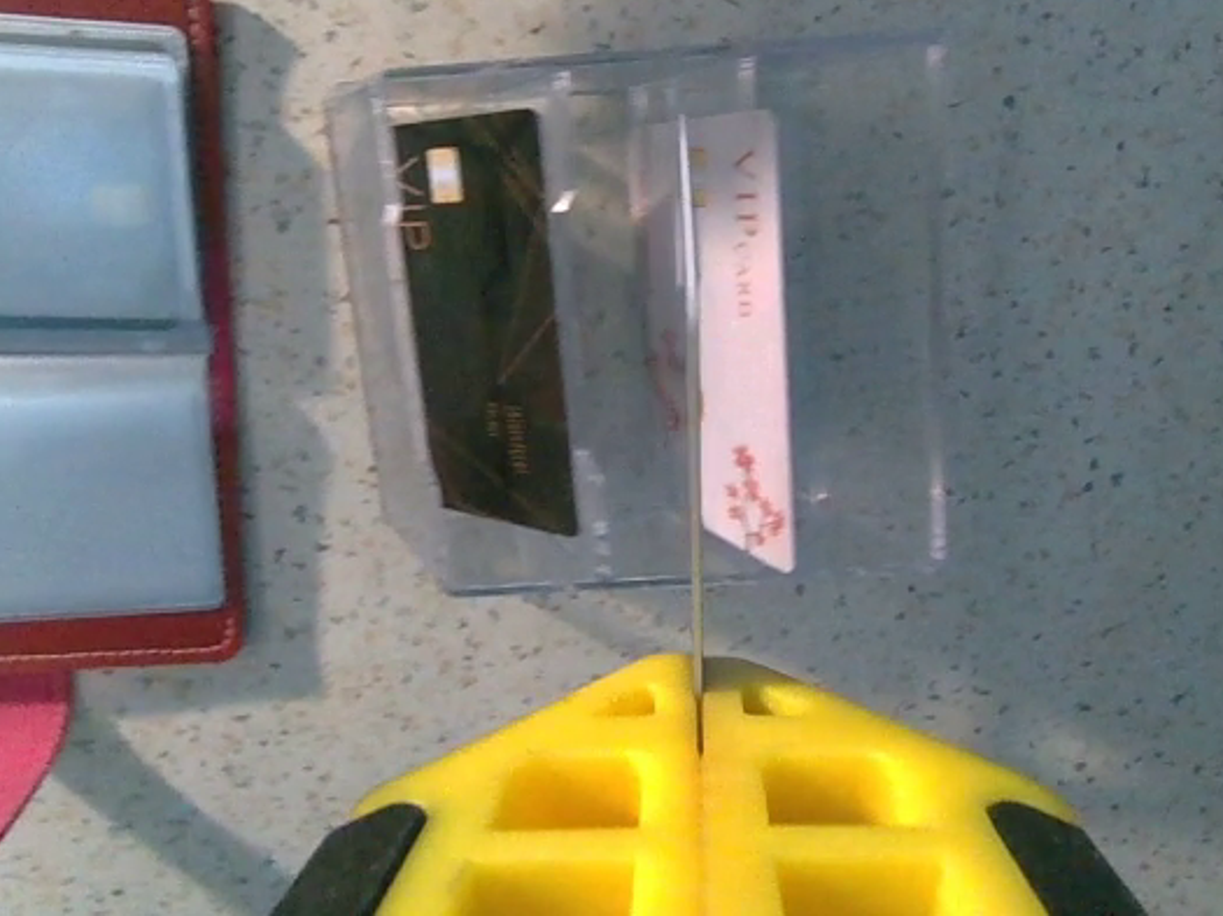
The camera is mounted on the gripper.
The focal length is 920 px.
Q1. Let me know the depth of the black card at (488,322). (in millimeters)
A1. About 185 millimeters.

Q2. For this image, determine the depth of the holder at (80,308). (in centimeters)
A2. The depth is 19.5 centimeters.

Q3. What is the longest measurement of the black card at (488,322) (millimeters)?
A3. It comes to about 83 millimeters.

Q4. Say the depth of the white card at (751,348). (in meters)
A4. The white card at (751,348) sits about 0.168 meters away.

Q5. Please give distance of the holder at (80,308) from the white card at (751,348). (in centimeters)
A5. 14.5 centimeters

